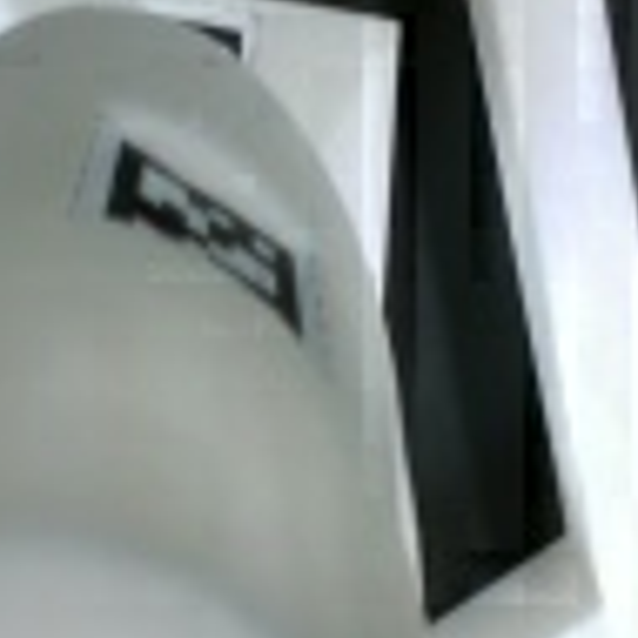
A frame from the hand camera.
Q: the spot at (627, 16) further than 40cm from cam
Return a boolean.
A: False
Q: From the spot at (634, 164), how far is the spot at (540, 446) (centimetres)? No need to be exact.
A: Straight line: 4cm.
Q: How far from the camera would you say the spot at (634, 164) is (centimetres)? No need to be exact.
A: Depth: 24cm.
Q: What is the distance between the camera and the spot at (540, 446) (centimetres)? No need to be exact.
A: Looks like 24cm.
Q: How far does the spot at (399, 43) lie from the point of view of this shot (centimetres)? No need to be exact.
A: It's 22cm away.
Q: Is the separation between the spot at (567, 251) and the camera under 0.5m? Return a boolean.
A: True
